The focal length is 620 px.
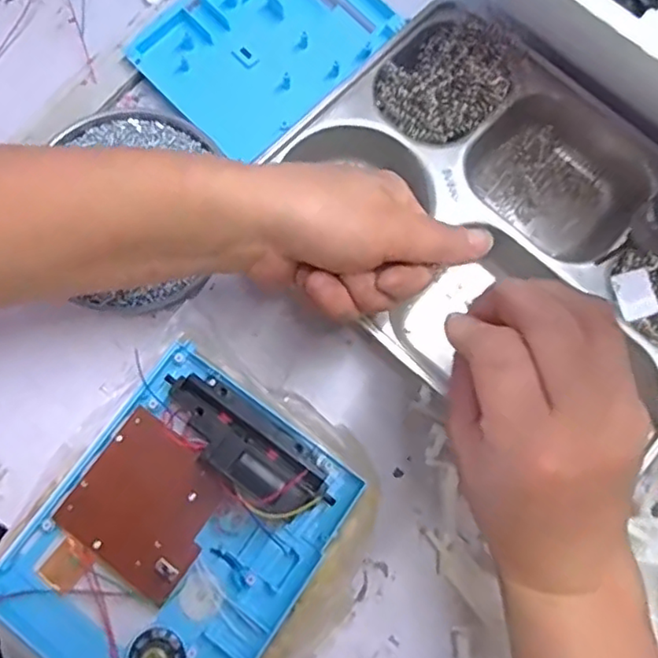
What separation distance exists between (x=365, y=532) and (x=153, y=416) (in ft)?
0.43

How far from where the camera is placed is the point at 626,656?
262mm

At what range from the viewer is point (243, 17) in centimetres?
42.3

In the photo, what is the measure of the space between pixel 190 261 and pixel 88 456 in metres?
0.13

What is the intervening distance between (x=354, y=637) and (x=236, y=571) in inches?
3.30

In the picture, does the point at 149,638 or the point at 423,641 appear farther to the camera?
the point at 423,641

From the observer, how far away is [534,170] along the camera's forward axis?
0.42m

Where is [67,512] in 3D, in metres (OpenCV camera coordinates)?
(-0.138, 0.096, 0.328)

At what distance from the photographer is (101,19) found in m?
0.42

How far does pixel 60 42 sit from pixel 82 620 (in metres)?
0.37

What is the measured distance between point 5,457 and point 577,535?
12.25 inches

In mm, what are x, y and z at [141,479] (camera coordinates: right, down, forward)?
(-101, 80, 335)

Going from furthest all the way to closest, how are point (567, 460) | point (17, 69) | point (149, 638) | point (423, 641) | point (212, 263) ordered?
1. point (17, 69)
2. point (423, 641)
3. point (149, 638)
4. point (212, 263)
5. point (567, 460)

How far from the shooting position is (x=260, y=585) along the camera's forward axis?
1.108ft

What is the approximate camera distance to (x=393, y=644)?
369mm

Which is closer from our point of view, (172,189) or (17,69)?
(172,189)

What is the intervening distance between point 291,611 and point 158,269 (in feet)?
0.61

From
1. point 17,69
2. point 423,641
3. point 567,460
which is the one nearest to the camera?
point 567,460

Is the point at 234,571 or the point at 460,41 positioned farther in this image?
the point at 460,41

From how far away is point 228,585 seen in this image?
1.107ft

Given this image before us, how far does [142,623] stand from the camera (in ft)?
1.08

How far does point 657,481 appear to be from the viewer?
39.1 centimetres

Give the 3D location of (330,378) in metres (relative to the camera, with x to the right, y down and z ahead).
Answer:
(0.000, 0.030, 0.397)
